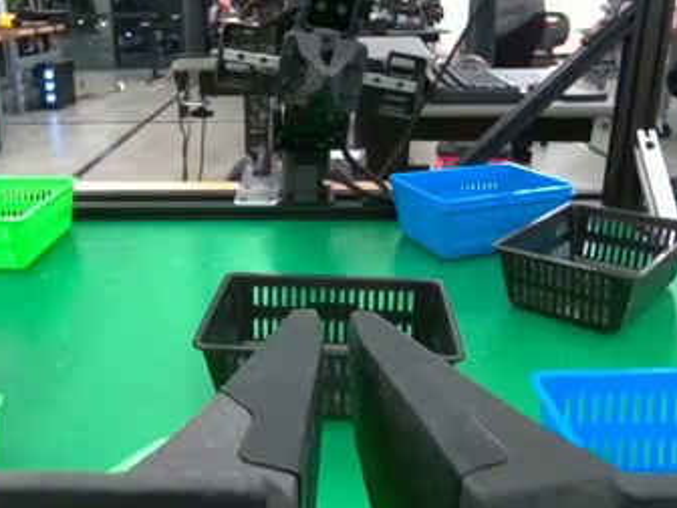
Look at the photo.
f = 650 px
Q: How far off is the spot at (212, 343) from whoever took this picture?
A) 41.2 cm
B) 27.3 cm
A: A
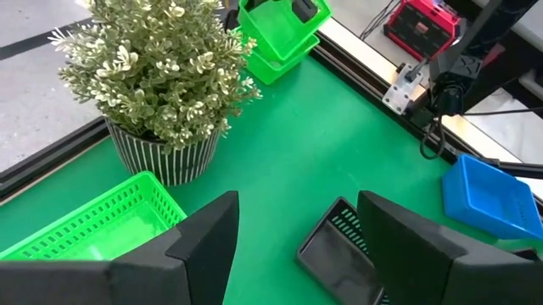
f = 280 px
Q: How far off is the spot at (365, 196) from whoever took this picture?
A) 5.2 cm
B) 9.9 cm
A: B
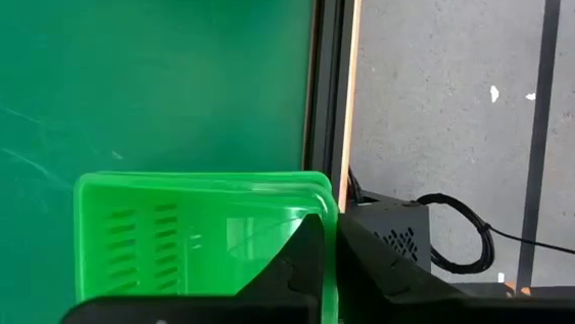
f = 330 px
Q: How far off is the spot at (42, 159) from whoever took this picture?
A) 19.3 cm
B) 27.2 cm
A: A
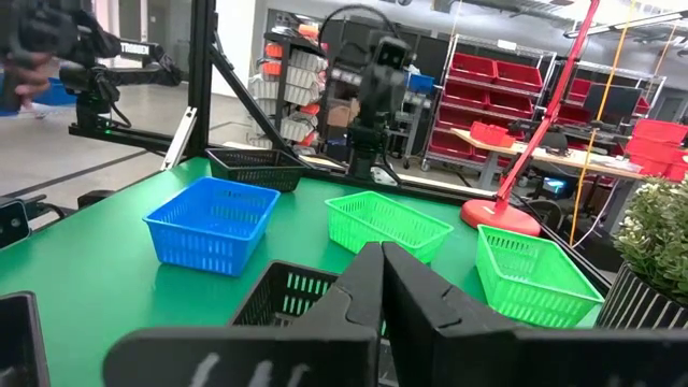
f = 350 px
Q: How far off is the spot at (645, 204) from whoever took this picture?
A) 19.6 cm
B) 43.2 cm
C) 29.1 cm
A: C
